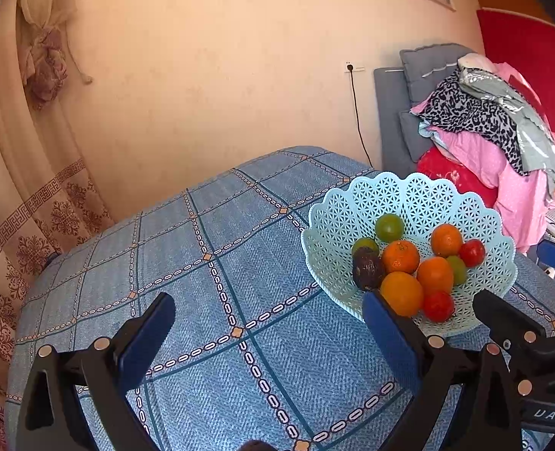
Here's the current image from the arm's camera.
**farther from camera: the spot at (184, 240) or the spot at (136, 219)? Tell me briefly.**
the spot at (136, 219)

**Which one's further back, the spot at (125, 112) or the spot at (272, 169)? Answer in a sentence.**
The spot at (125, 112) is further.

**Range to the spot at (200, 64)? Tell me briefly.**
Maybe 84.7 centimetres.

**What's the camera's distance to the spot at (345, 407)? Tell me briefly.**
13.4 centimetres.

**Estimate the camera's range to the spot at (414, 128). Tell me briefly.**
About 114.8 centimetres.

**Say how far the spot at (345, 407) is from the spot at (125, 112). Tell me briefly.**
About 119.2 centimetres, straight-line.

